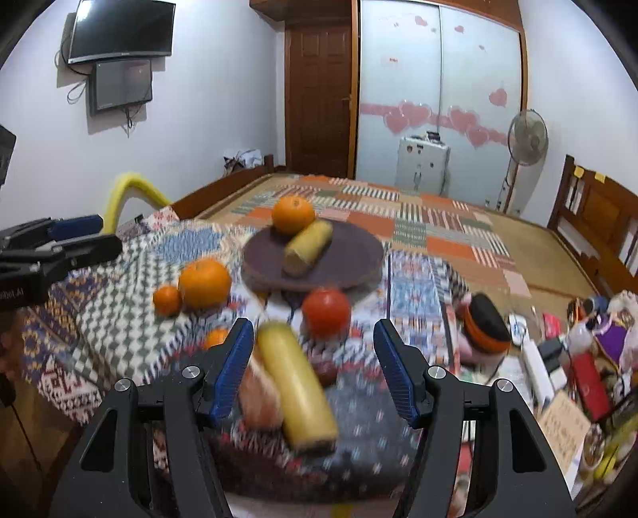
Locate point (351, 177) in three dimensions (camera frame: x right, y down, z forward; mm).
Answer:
(360, -784, 2110)

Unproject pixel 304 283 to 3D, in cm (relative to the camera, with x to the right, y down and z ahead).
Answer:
(-0.9, 2.3, 29.0)

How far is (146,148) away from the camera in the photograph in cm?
112.3

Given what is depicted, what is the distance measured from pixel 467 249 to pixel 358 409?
79.3cm

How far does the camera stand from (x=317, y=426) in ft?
0.442

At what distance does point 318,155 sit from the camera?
8.810ft

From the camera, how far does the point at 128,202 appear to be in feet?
3.621

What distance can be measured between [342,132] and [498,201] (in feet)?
5.800

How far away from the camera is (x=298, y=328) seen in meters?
0.248

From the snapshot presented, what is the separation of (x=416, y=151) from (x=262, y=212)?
123.2 cm

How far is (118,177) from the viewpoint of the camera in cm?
98.9

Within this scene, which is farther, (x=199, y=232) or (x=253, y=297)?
(x=199, y=232)

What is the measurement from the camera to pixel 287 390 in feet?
0.516

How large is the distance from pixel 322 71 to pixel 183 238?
2697 mm

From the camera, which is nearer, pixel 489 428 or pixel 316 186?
pixel 489 428

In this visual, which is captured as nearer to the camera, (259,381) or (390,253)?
(259,381)

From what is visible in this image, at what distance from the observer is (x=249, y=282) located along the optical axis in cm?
31.3

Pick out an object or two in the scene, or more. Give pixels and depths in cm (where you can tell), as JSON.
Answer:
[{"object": "tomato", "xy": [326, 312], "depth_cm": 21.9}, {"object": "wall television", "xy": [121, 29]}, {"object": "long yellow fruit", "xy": [296, 384], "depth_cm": 16.1}, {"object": "plate", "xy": [350, 259], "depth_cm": 33.7}, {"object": "pale orange wedge", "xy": [256, 395], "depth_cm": 13.3}]
